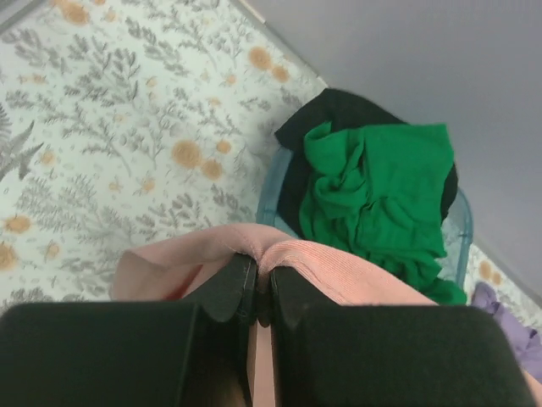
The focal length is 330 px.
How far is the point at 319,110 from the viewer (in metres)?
0.428

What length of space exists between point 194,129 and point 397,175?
0.936 feet

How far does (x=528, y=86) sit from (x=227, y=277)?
1.622 feet

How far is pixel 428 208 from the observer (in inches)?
18.98

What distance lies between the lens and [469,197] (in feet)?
2.038

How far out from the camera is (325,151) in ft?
1.399

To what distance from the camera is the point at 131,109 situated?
0.433 metres

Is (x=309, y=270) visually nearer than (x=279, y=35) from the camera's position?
Yes

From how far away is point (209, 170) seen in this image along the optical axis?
0.465m

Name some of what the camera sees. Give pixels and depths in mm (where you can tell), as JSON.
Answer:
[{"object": "blue basket", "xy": [275, 182], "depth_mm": 414}, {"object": "green t-shirt", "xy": [373, 195], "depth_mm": 444}, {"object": "pink cloth", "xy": [322, 263]}]

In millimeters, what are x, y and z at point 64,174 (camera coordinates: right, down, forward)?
(-237, -38, 391)

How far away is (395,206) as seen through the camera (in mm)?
465

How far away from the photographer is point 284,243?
4.67 inches

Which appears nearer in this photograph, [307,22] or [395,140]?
[395,140]

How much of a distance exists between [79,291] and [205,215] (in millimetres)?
175

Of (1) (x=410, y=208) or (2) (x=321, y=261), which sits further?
(1) (x=410, y=208)

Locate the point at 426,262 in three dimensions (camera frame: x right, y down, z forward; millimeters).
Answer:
(237, 82, 483)

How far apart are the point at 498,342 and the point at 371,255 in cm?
49.2
